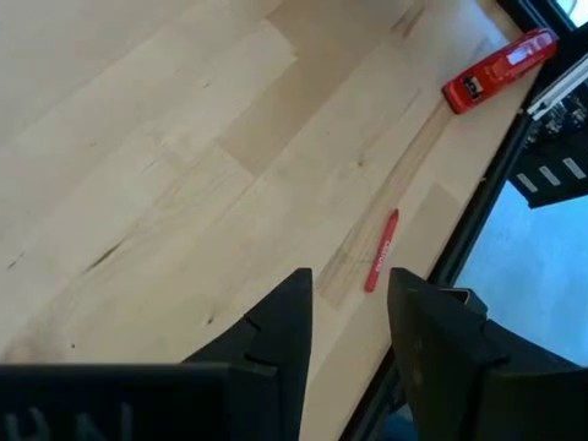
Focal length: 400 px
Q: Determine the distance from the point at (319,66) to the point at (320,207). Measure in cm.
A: Best guess: 14.2 centimeters.
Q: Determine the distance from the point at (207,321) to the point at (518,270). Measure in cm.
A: Best guess: 152.5 centimeters.
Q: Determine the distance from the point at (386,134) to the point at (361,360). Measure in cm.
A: Best guess: 22.3 centimeters.
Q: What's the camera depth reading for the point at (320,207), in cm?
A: About 35.8 centimeters.
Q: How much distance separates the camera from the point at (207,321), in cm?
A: It's roughly 30.3 centimeters from the lens.
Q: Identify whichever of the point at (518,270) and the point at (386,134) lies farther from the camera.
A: The point at (518,270) sits farther back.
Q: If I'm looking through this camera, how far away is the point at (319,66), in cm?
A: Depth: 38.9 centimeters.
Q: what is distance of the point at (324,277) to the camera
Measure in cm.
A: Somewhere near 34.6 centimeters.
